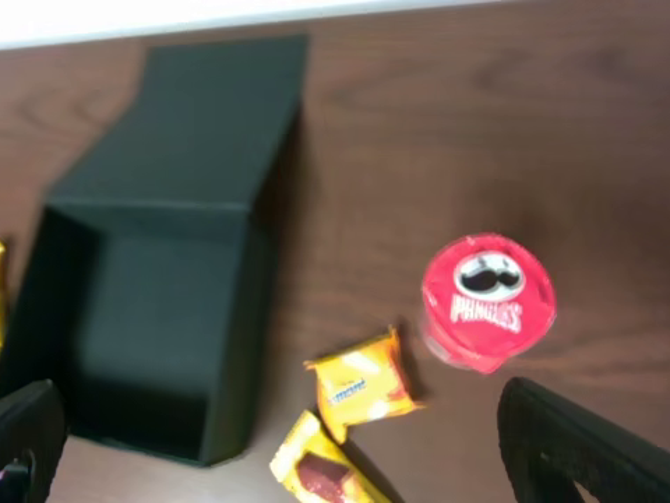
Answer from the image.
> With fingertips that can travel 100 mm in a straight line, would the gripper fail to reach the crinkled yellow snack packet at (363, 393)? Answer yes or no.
yes
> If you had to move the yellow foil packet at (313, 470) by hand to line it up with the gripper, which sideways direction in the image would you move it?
left
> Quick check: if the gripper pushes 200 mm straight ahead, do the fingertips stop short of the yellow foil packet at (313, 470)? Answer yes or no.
no
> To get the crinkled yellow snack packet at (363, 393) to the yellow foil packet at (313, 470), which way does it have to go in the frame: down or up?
down
